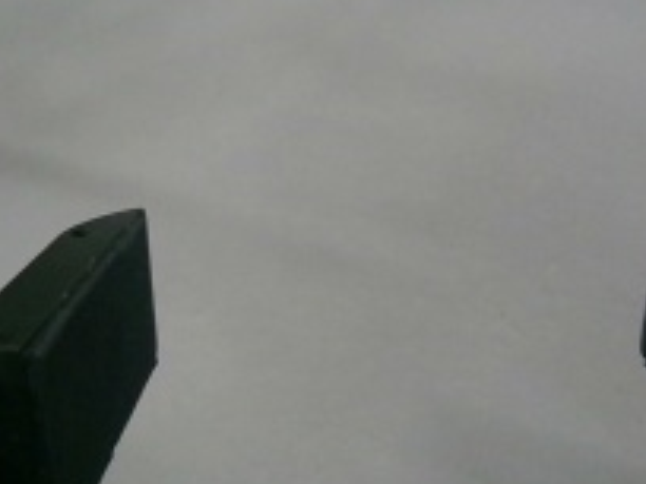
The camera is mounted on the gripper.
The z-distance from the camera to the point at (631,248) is 6.7 inches.
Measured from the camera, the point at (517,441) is 6.1 inches away.
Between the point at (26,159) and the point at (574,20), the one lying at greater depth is the point at (26,159).
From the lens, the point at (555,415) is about 6.1 inches away.
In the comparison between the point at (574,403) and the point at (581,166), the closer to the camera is the point at (574,403).
